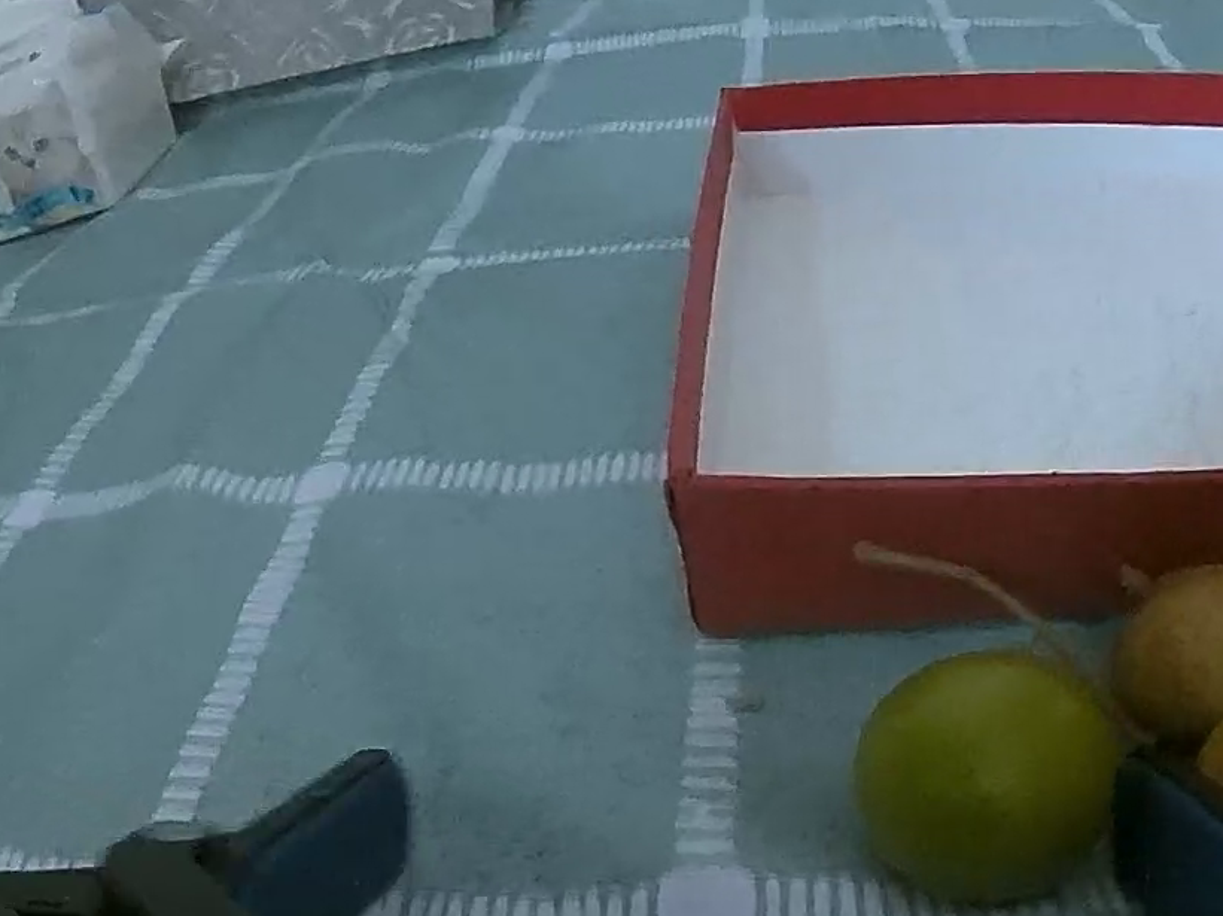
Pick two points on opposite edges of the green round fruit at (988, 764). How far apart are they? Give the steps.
Real size ≈ 3.3 cm
Edge pixels: (988, 651), (988, 903)
Size in the image = 903 − 651 = 252 px
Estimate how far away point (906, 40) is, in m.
0.458
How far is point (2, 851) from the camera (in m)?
0.153
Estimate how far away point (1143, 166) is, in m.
0.313
